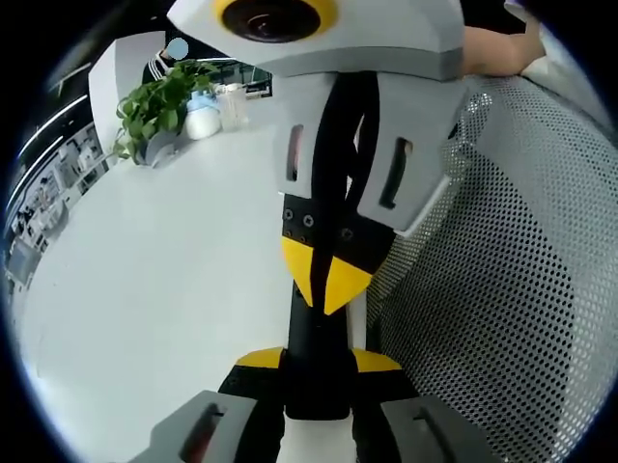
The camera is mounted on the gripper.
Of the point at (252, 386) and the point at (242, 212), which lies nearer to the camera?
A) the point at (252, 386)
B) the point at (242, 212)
A) the point at (252, 386)
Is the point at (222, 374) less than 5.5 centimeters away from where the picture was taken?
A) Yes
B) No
B) No
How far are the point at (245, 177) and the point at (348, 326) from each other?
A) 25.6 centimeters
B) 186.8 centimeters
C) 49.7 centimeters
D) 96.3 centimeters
A) 25.6 centimeters
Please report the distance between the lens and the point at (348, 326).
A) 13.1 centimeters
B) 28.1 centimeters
A) 13.1 centimeters
